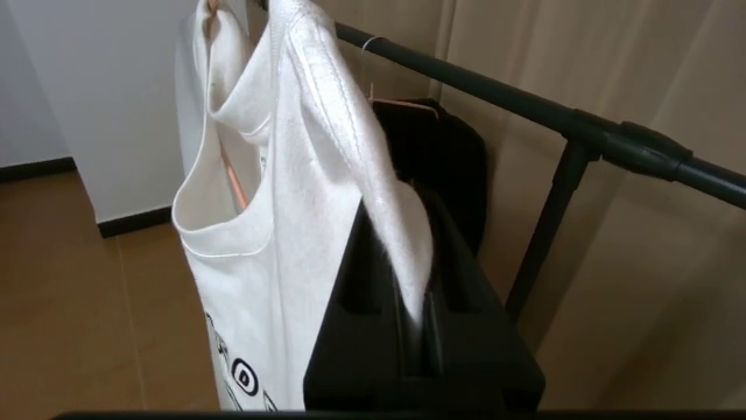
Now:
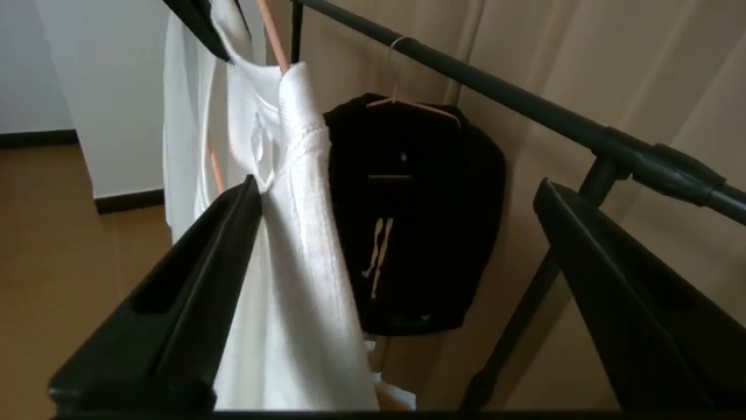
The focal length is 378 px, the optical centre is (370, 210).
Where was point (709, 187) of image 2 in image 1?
[676, 161]
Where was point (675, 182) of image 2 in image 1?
[643, 159]
